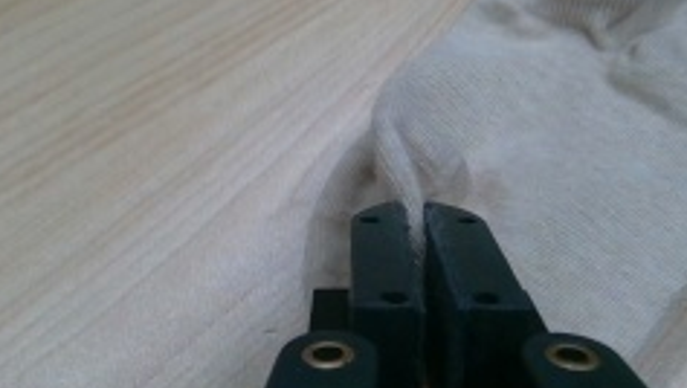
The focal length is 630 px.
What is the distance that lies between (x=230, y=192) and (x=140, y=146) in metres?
0.028

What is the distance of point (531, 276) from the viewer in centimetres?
11.9

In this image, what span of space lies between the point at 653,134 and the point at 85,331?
0.456ft

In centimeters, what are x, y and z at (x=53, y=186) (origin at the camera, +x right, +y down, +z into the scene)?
(-7.3, -0.2, 15.8)

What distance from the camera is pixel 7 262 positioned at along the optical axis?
5.79 inches

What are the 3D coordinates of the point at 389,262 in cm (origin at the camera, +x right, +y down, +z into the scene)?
(0.7, 1.0, 9.0)

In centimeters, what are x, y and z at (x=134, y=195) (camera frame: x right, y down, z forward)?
(-5.2, 0.0, 15.8)

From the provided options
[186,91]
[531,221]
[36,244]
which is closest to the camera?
[531,221]

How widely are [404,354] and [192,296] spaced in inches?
3.07

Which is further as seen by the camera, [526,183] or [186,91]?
[186,91]

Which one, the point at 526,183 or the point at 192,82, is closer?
the point at 526,183

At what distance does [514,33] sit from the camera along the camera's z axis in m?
0.170

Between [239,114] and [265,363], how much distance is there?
0.070 metres

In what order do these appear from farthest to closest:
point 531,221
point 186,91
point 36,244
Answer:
point 186,91
point 36,244
point 531,221

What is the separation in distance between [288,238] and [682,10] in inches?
4.81

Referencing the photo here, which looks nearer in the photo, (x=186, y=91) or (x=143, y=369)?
(x=143, y=369)

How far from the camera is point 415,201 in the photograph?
12.6 centimetres

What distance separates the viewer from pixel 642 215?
13.0 centimetres

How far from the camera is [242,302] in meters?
0.144

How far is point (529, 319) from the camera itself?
7.7cm

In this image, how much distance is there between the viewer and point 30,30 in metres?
0.187

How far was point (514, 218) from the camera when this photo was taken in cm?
13.0

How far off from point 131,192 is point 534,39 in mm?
113
